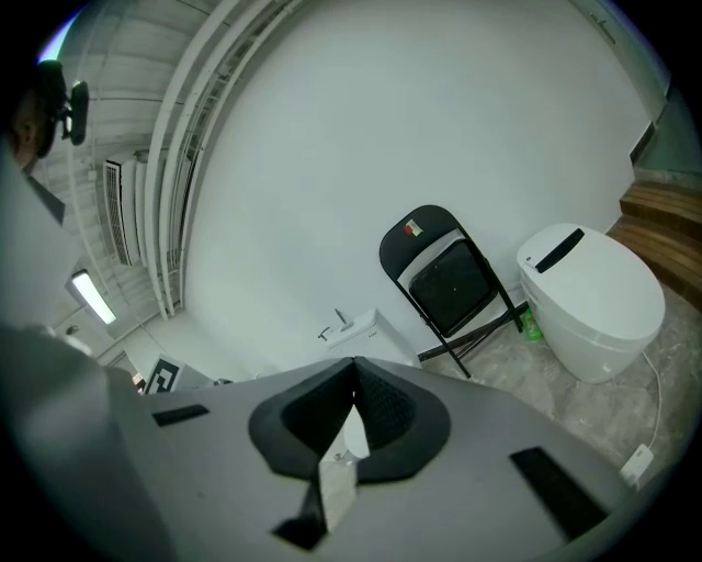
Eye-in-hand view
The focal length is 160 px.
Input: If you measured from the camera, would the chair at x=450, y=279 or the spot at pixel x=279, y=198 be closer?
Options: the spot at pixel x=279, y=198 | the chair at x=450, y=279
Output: the chair at x=450, y=279
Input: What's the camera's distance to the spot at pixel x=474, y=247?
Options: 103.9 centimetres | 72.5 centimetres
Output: 72.5 centimetres
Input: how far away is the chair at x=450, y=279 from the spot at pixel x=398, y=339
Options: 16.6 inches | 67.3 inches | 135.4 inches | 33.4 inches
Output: 16.6 inches
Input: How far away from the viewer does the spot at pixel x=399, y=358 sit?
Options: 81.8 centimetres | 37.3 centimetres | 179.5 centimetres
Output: 81.8 centimetres
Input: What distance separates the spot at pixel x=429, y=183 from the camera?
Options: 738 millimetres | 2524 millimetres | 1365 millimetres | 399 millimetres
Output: 738 millimetres
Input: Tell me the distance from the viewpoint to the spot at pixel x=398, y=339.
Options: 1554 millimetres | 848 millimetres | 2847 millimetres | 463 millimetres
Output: 848 millimetres
